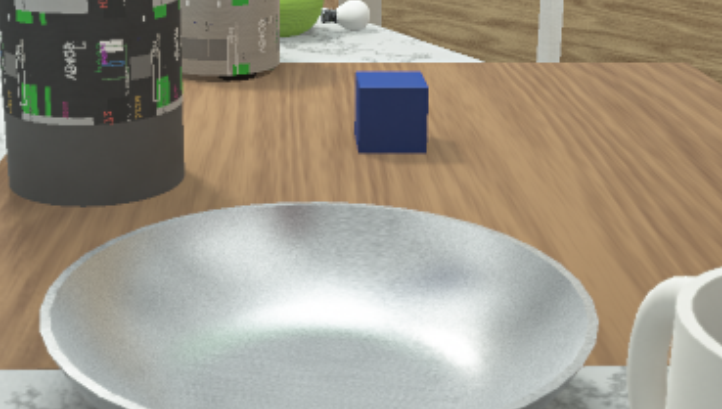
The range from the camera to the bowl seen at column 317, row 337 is 15.7in.
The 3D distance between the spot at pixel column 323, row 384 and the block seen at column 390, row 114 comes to 10.4in.
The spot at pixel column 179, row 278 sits 15.9in from the camera.
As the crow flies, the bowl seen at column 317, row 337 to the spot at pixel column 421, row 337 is 1.4in.
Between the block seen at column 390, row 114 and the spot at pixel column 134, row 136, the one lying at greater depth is the block seen at column 390, row 114.
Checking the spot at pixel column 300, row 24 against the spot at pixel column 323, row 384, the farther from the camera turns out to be the spot at pixel column 300, row 24.
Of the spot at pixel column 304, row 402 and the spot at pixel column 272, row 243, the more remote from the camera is the spot at pixel column 272, row 243.
